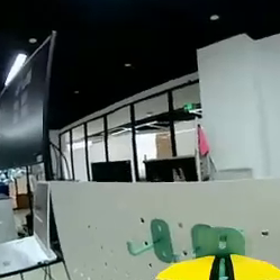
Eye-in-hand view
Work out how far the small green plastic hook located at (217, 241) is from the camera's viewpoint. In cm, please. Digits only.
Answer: 11.6
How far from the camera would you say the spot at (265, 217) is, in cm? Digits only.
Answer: 13.7
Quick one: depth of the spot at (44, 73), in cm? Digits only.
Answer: 61.7
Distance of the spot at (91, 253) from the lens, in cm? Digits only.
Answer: 33.2
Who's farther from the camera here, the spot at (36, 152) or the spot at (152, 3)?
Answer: spot at (152, 3)
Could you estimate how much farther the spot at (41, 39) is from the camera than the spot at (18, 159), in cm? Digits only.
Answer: 198.9
